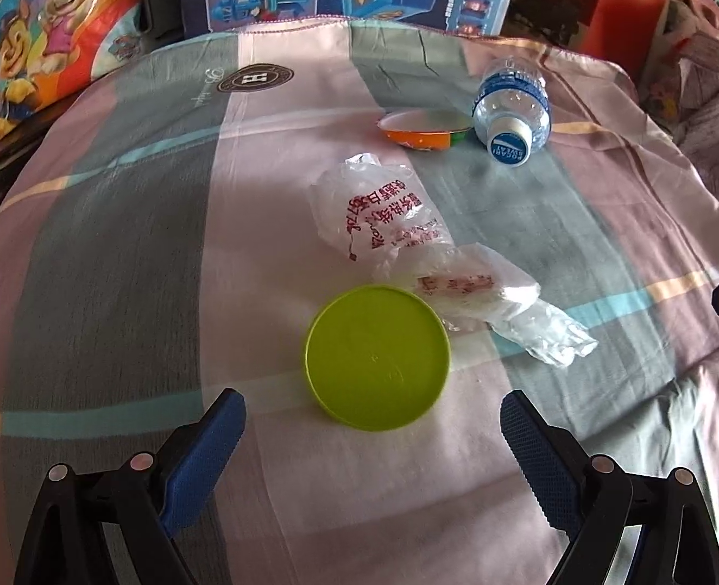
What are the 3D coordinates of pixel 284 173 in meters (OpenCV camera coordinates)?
(-0.048, -0.075, 0.199)

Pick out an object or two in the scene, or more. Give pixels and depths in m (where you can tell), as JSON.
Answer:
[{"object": "clear blue-labelled bottle", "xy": [512, 109]}, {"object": "round lime-green plastic lid", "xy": [379, 358], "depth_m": 0.120}]

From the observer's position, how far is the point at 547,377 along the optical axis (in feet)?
0.46

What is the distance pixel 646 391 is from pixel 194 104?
430 mm

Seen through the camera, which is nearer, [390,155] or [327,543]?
[327,543]

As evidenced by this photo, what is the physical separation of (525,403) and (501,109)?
203 millimetres

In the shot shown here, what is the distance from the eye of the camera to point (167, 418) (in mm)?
118

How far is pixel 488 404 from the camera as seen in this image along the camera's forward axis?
0.13 metres

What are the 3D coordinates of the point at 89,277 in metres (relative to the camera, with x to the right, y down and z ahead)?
(-0.163, -0.011, 0.152)

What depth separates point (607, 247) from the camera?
196 mm

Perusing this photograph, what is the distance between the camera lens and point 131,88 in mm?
268

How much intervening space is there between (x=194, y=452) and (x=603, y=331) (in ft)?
0.67

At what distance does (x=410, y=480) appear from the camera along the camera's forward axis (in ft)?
0.37

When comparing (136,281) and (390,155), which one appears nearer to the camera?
(136,281)

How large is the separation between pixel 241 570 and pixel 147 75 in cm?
45.0

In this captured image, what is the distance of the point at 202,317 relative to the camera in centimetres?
14.3

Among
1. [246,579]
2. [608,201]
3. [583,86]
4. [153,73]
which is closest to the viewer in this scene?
[246,579]

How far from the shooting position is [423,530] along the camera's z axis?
101 millimetres
